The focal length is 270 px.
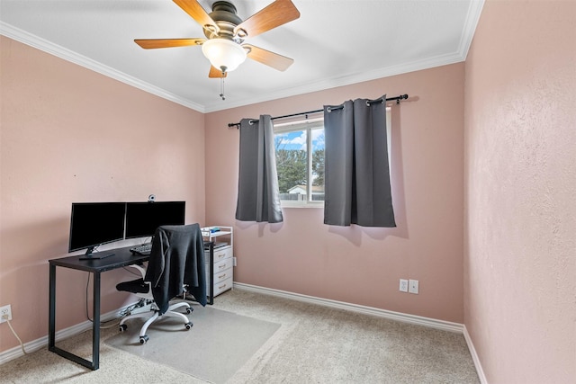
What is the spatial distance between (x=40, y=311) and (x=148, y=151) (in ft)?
5.67

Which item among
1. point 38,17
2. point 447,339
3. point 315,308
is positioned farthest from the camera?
point 315,308

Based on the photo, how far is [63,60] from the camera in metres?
2.31

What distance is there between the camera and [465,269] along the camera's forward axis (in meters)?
2.24

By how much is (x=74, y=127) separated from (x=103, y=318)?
183 centimetres

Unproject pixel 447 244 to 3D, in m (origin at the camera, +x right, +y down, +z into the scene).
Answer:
(1.42, 0.46, 2.38)

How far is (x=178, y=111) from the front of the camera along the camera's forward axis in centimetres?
342

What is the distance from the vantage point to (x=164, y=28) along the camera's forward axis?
201 centimetres

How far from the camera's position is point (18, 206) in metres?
2.05

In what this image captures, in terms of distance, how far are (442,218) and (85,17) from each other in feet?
10.6

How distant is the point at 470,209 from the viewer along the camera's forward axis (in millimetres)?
2080

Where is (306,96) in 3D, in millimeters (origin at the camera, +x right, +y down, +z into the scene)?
(213, -1103, 3088)

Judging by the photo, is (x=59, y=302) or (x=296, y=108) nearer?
(x=59, y=302)

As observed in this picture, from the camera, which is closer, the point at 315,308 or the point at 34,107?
the point at 34,107

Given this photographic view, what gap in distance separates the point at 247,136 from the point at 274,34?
141 centimetres

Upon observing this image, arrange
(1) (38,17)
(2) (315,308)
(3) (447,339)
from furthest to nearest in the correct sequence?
1. (2) (315,308)
2. (3) (447,339)
3. (1) (38,17)

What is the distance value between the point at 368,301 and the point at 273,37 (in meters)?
2.59

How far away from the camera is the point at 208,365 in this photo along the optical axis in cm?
191

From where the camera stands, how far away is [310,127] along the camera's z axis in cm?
313

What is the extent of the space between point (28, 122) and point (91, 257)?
3.85 ft

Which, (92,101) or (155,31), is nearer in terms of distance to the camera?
(155,31)

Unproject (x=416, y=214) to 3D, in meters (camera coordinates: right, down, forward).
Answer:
(1.20, 0.21, 2.50)

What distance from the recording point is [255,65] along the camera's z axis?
2.56 metres
